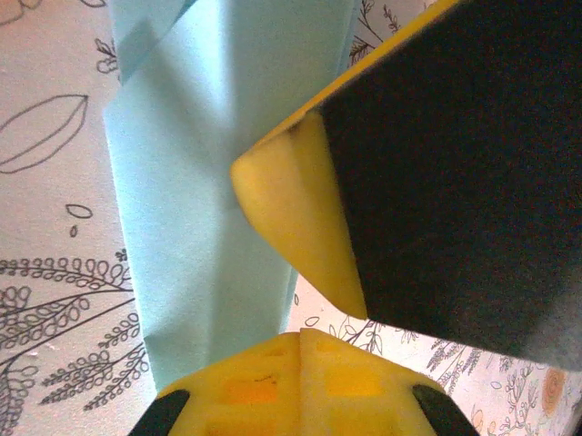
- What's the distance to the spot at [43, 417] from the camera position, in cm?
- 7 centimeters.
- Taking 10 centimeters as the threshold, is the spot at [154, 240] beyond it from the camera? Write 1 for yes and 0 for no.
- 0
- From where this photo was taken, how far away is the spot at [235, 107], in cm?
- Roughly 8 centimeters from the viewpoint.
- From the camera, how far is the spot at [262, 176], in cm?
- The depth is 6 centimeters.
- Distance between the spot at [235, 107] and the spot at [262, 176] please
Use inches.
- That's roughly 1 inch.
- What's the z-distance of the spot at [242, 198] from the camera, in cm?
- The camera is 8 centimeters from the spot at [242, 198].
